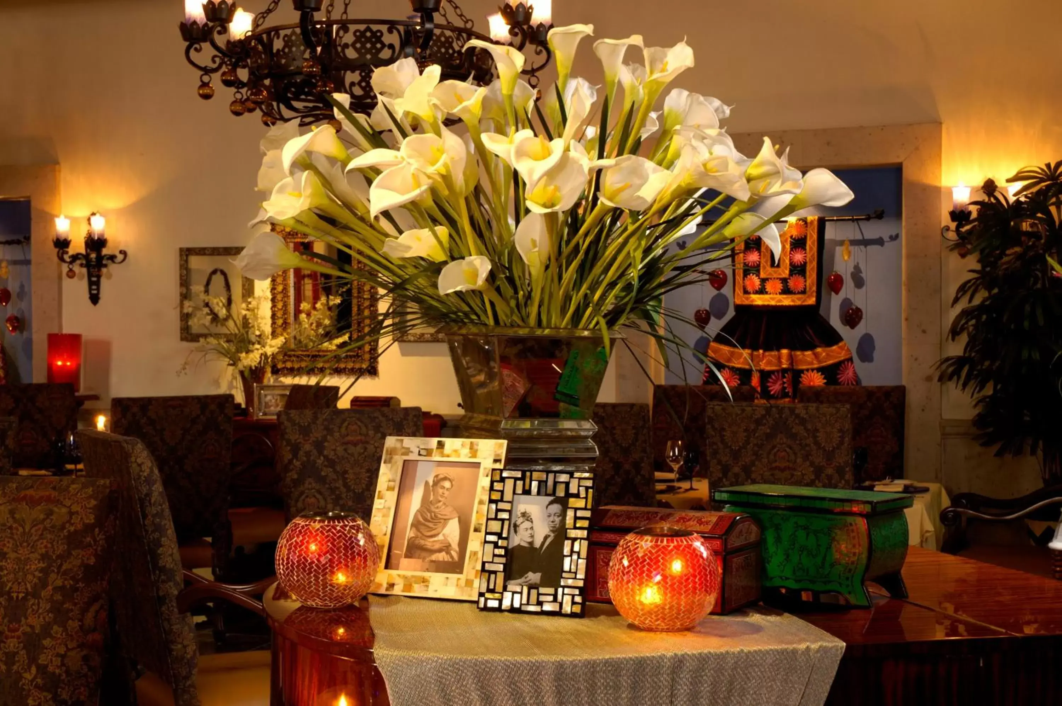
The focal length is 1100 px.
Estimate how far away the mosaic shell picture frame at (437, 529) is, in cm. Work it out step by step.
Edge pixels: (437, 438), (437, 598)
Real size: about 22.1 cm
Apparent size = 598 - 438 = 160 px
Distance from the camera = focal length * real size / apparent size = 1100 * 22.1 / 160 = 151.9 cm
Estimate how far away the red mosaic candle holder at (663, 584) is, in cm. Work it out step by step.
Edge pixels: (607, 579), (720, 579)
Real size: about 13.7 cm
Apparent size = 720 - 607 = 113 px
Distance from the camera = focal length * real size / apparent size = 1100 * 13.7 / 113 = 133.4 cm
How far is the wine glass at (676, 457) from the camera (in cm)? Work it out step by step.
Edge pixels: (679, 440), (674, 480)
Real size: about 15.8 cm
Apparent size = sqrt((679 - 674)^2 + (480 - 440)^2) = 40 px
Distance from the camera = focal length * real size / apparent size = 1100 * 15.8 / 40 = 434.5 cm
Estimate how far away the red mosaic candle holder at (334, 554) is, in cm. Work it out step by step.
Edge pixels: (275, 559), (380, 559)
Real size: about 13.8 cm
Apparent size = 380 - 275 = 105 px
Distance from the camera = focal length * real size / apparent size = 1100 * 13.8 / 105 = 144.6 cm
